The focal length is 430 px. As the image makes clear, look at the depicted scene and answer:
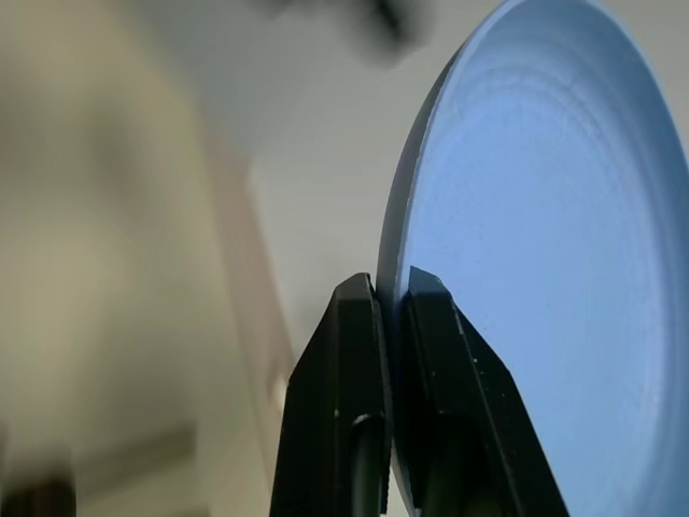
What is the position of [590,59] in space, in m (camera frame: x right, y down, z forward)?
(0.095, -0.077, 0.160)

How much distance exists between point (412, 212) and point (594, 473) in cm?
14.3

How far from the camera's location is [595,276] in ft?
0.57

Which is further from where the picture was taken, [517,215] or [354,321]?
[517,215]

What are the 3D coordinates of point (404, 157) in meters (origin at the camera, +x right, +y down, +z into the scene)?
(0.014, -0.023, 0.096)

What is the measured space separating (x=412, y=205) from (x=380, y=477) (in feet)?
0.16

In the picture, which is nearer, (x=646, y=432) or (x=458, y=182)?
(x=458, y=182)

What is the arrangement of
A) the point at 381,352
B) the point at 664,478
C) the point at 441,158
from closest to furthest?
the point at 381,352
the point at 441,158
the point at 664,478

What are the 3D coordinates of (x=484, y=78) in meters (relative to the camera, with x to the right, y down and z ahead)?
(0.045, -0.056, 0.130)

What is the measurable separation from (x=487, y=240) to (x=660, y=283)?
12.3 centimetres

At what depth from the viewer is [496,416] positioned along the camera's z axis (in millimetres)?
61

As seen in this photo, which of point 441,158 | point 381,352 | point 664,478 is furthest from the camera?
point 664,478

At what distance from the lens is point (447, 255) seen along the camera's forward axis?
0.12m

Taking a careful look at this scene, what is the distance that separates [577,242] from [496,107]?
69 mm

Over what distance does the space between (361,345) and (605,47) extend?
164 millimetres

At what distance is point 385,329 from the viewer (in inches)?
3.08

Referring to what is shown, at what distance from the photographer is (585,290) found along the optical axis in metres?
0.17

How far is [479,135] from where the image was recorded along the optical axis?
0.13 meters

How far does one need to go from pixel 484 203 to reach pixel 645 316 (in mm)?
119

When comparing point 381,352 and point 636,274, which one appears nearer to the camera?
point 381,352

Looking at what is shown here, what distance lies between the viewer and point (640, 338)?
7.48 inches

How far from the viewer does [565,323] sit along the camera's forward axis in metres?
0.16

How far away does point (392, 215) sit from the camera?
8.7 cm
